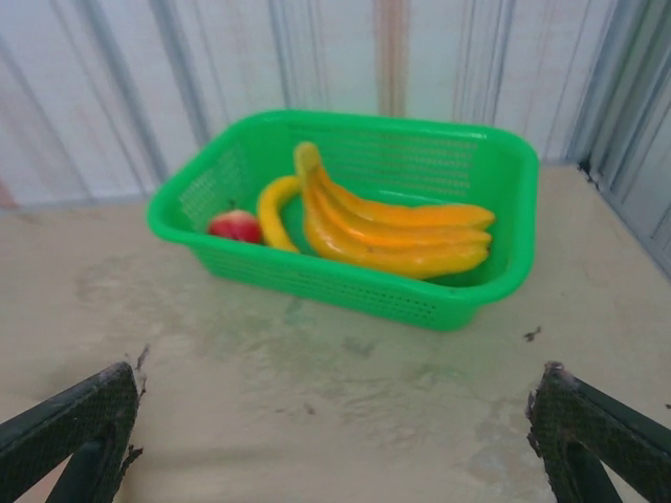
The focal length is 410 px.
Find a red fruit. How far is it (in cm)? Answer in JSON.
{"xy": [236, 224], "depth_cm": 46.2}
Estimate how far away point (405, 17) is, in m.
0.486
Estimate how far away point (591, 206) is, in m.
0.506
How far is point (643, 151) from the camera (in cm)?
51.6
